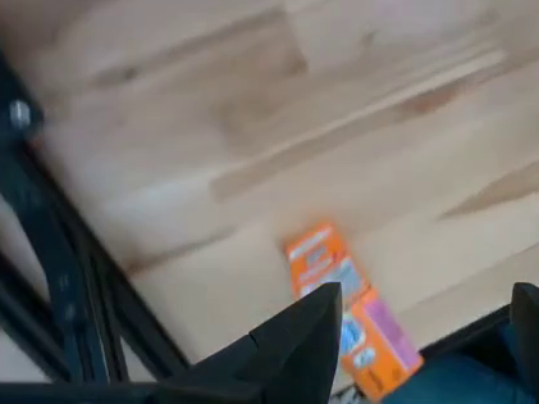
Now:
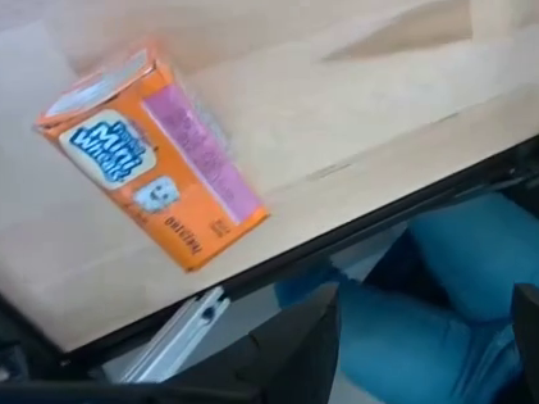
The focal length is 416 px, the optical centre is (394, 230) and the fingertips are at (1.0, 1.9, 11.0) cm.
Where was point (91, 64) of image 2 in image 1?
[288, 243]
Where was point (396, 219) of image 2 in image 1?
[494, 325]
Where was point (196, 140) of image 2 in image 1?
[388, 323]
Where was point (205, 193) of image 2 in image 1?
[391, 355]
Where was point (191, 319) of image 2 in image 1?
out of view
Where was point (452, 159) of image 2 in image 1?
[538, 277]
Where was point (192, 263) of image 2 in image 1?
[378, 396]
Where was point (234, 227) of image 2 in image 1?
[404, 374]
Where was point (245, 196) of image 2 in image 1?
[411, 352]
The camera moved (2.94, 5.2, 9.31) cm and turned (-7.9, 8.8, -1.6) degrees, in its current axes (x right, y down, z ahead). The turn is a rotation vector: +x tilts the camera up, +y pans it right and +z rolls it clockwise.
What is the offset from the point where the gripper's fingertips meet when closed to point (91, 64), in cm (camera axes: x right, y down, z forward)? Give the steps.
Match in image 1: (288, 243)
Lens distortion: small
Without the rotation = (288, 243) rotated by (7.9, -8.8, 1.6) degrees = (216, 180)
Disparity in x = 216 − 91 = 125 px
Pixels from centre = 216 − 394 = -178 px
Depth = (focal length × move right − pixels from centre × move ahead) / disparity = (416 × 2.94 − (-178) × 9.31) / 125 = (1223.04 − (-1657.18)) / 125 = 2880.22 / 125 = 23.0 cm
Right of the camera ≈ -17.0 cm
Down from the camera ≈ -9.3 cm
Offset = (right, down, depth) − fingertips = (-17.0, -9.3, 23.0) − (1.0, 1.9, 11.0) = (-18.0, -11.2, 12.0) cm
Between the fingers? no
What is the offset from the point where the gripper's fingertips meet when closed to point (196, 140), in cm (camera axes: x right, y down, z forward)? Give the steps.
Match in image 1: (388, 323)
Lens distortion: small
Without the rotation = (388, 323) rotated by (7.9, -8.8, 1.6) degrees = (322, 264)
Disparity in x = 322 − 196 = 126 px
Pixels from centre = 322 − 394 = -72 px
Depth = (focal length × move right − pixels from centre × move ahead) / disparity = (416 × 2.94 − (-72) × 9.31) / 126 = (1223.04 − (-670.32)) / 126 = 1893.36 / 126 = 15.0 cm
Right of the camera = (x − centre x) × depth / focal length = (196 − 394) × 15.0 / 416 = -7.1 cm
Down from the camera = (y − centre y) × depth / focal length = (140 − 230) × 15.0 / 416 = -3.2 cm
Offset = (right, down, depth) − fingertips = (-7.1, -3.2, 15.0) − (1.0, 1.9, 11.0) = (-8.1, -5.1, 4.0) cm
Between the fingers? no
